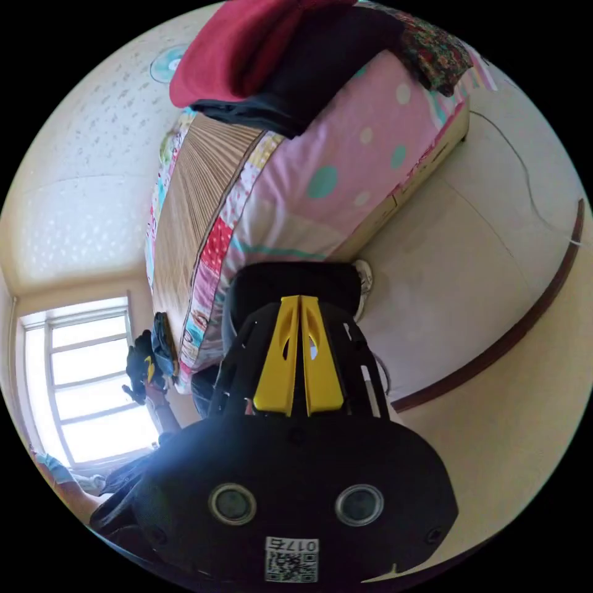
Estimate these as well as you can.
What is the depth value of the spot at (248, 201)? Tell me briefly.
The camera is 0.249m from the spot at (248, 201).
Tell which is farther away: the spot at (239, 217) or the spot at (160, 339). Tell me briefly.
The spot at (160, 339), by depth.
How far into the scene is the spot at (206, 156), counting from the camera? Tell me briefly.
Maybe 0.345m.
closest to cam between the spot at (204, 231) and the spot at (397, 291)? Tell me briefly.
The spot at (204, 231) is nearer.
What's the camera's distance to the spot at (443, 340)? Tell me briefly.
About 0.548m from the camera.
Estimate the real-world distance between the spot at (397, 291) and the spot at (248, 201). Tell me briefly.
Around 0.663m.
